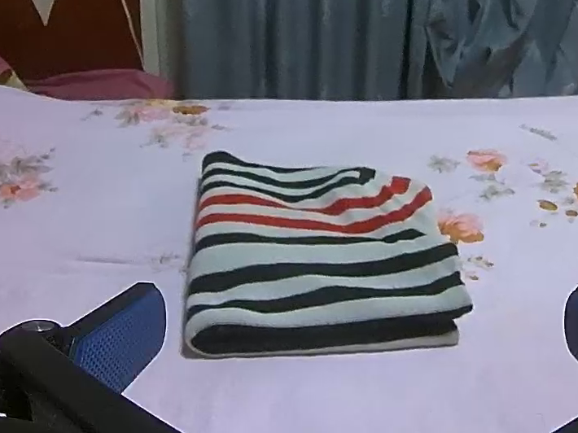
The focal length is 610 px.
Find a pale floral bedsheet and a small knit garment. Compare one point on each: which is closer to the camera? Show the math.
Pale floral bedsheet: pixel (11, 206), depth ≈ 56.8 cm
Small knit garment: pixel (306, 261), depth ≈ 51.1 cm
Depths: 51.1 < 56.8
Answer: small knit garment
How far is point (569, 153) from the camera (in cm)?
79.0
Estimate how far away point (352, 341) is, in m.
0.442
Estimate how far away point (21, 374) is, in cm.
7.8
